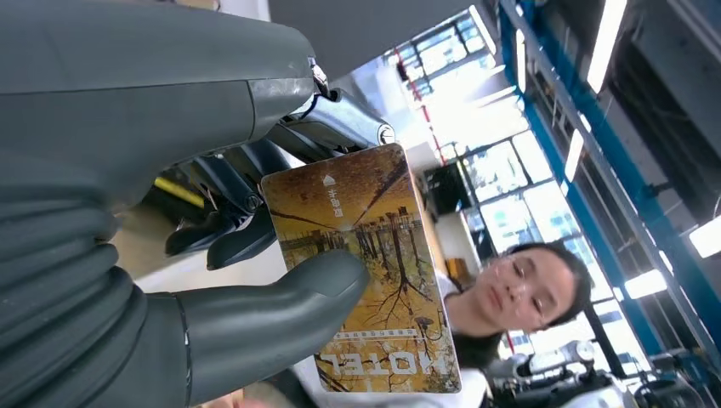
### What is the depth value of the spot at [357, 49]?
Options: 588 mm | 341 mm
341 mm

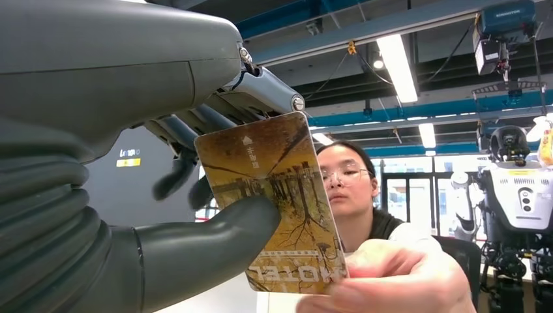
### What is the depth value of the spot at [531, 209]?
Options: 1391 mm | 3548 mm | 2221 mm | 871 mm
1391 mm

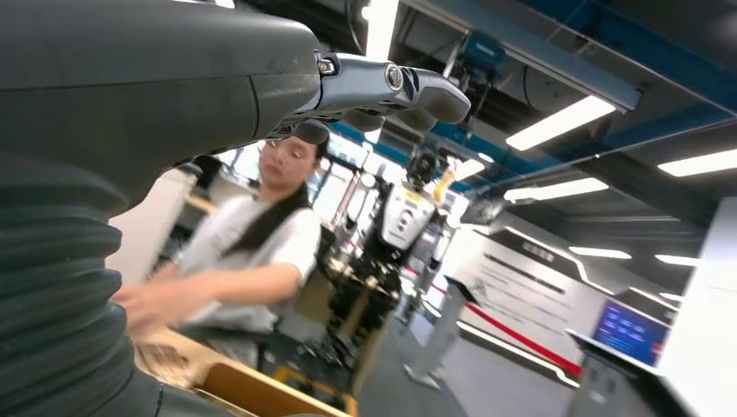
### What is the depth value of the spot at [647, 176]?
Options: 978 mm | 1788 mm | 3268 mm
3268 mm

